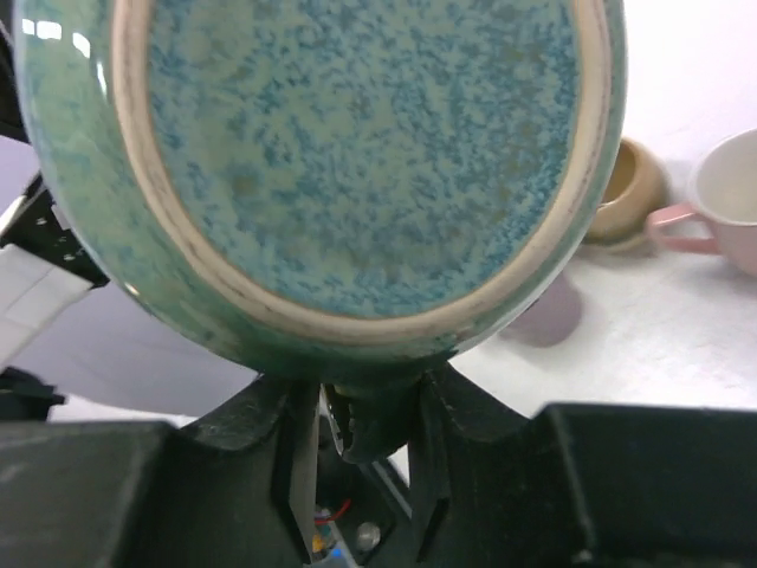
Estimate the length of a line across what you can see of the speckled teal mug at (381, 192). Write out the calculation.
True size ≈ 9.0 cm
Edge pixels: (55, 192), (602, 192)
Size in the image = 602 - 55 = 547 px
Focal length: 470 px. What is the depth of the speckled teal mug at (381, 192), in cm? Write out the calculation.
Distance from the camera = focal length · true size / size in the image = 470 · 9.0 / 547 = 7.7 cm
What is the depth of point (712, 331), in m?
0.387
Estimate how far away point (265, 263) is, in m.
0.072
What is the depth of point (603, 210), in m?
0.406
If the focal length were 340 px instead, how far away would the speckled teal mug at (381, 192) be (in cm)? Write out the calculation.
Distance from the camera = focal length · true size / size in the image = 340 · 9.0 / 547 = 5.6 cm
